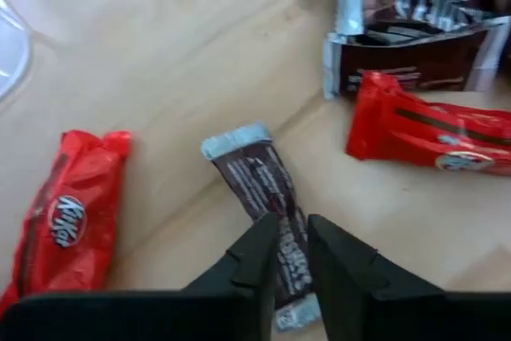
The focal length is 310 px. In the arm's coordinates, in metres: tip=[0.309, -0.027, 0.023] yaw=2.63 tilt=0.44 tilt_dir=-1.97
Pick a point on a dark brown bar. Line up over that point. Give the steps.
Dark brown bar: at (261, 185)
Going straight down, the gripper lands at: (291, 222)
Gap right in the picture ≈ -0.012 m
Gap up in the picture ≈ 0.016 m
Picture right, in the arm's axes = (cos(yaw), sin(yaw)) = (cos(2.63), sin(2.63)) = (-0.872, 0.490)
Picture up, in the arm's axes = (-sin(yaw), cos(yaw)) = (-0.490, -0.872)
Move = gap right × picture right + gap up × picture up = -0.012 × (-0.872, 0.490) + 0.016 × (-0.490, -0.872) = (0.003, -0.020) m
New position = tip + move = (0.309, -0.027) + (0.003, -0.020) = (0.312, -0.047) m
Distance to move = √(0.003² + (-0.020)²) = 0.02022 m
Lined up already (within 0.02 m)? 0.02022 ≥ 0.02, so no
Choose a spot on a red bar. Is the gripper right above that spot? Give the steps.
Red bar: at (61, 227)
Going straight down, the gripper lands at: (291, 222)
Gap right in the picture ≈ -0.098 m
Gap up in the picture ≈ -0.001 m
Picture right, in the arm's axes = (cos(yaw), sin(yaw)) = (cos(2.63), sin(2.63)) = (-0.872, 0.490)
Picture up, in the arm's axes = (-sin(yaw), cos(yaw)) = (-0.490, -0.872)
Move = gap right × picture right + gap up × picture up = -0.098 × (-0.872, 0.490) + (-0.001) × (-0.490, -0.872) = (0.086, -0.047) m
New position = tip + move = (0.309, -0.027) + (0.086, -0.047) = (0.395, -0.074) m
Distance to move = √(0.086² + (-0.047)²) = 0.098 m
Lined up (within 0.02 m)? 0.098 ≥ 0.02, so no
